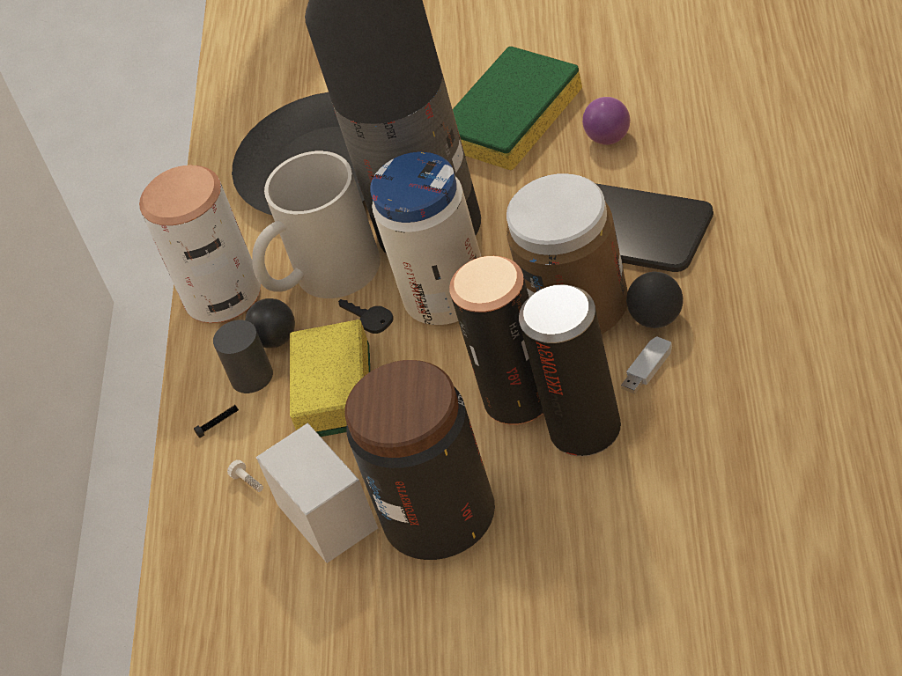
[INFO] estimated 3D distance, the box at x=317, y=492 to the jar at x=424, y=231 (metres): 0.2
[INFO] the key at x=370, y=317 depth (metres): 1.5
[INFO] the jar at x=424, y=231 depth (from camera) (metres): 1.4
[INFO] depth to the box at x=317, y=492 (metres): 1.3
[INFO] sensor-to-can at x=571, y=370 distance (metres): 1.3
